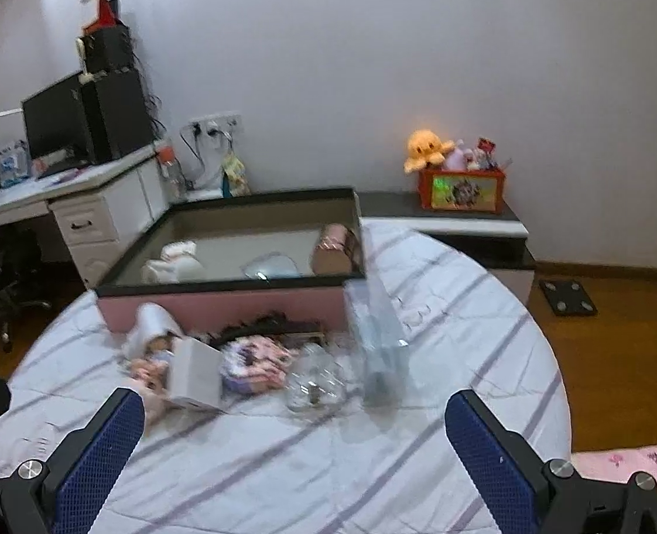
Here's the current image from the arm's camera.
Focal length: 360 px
Depth to pixel (171, 7), please. Answer: ~1.17 m
Please estimate how far pixel (171, 7) lies from pixel (51, 28). Answer: ~0.79 m
I need to know: is pixel (260, 58) over 3 m from the camera? True or false? Answer: false
